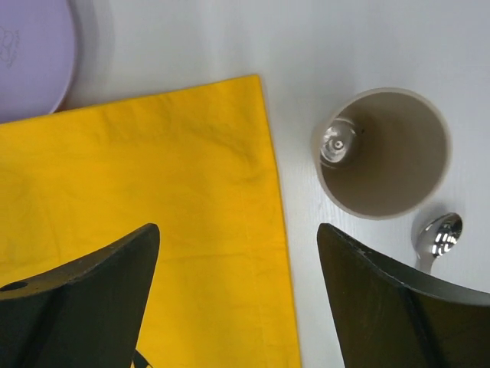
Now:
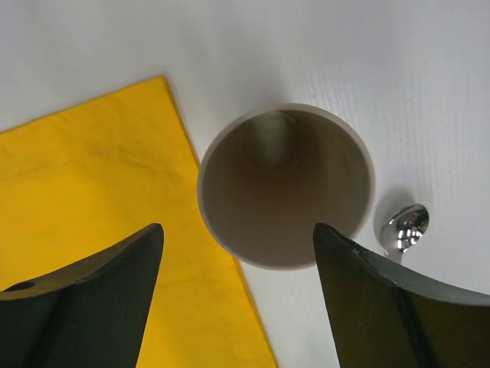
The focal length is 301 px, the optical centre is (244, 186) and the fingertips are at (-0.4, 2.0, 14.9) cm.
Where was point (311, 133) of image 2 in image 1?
[376, 137]
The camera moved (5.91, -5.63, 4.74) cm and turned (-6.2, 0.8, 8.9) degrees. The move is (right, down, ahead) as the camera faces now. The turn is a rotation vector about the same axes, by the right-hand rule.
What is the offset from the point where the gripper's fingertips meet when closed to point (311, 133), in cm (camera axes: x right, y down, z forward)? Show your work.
Match in image 1: (376, 137)
Lens distortion: small
Without the rotation = (376, 137) rotated by (6.2, -0.8, -8.9) degrees = (363, 83)
Disparity in x = 363 − 311 = 52 px
Pixels from centre = 363 − 244 = 119 px
Depth = (focal length × move right − pixels from centre × move ahead) / disparity = (301 × 5.91 − 119 × 4.74) / 52 = (1778.91 − 564.06) / 52 = 1214.85 / 52 = 23.4 cm
Right of the camera = (x − centre x) × depth / focal length = (311 − 244) × 23.4 / 301 = 5.2 cm
Down from the camera = (y − centre y) × depth / focal length = (133 − 186) × 23.4 / 301 = -4.1 cm
From the fingertips = (right, down, depth) − fingertips = (5.2, -4.1, 23.4) − (-0.4, 2.0, 14.9) = (5.6, -6.1, 8.5) cm
Between the fingers? no
